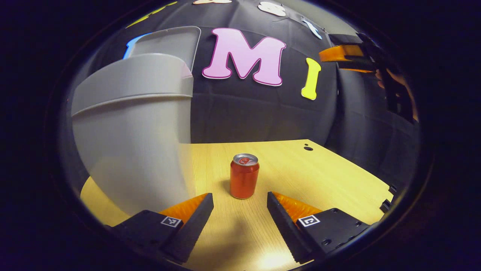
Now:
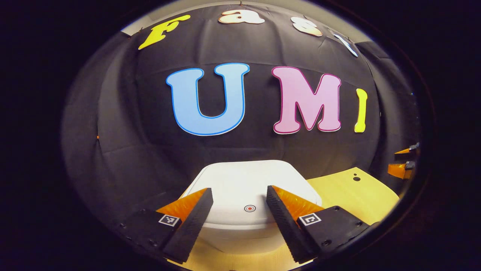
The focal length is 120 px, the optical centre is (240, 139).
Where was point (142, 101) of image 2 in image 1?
out of view
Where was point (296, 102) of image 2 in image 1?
[229, 52]
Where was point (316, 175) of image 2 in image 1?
[259, 139]
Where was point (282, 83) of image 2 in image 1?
[219, 38]
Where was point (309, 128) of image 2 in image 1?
[242, 76]
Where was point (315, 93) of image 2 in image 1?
[252, 48]
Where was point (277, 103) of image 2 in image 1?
[209, 52]
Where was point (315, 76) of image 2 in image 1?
[257, 37]
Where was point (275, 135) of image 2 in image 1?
[203, 79]
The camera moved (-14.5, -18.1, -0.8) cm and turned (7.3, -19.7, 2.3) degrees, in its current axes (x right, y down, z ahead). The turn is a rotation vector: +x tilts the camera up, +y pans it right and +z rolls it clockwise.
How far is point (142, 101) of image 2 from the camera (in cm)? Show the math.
Same point in image 1: out of view, so can't triangulate
Depth ≈ 40.6 cm
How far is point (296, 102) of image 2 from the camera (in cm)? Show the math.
Same point in image 1: (229, 52)
Lens distortion: too large to triangulate
Depth ≈ 42.0 cm
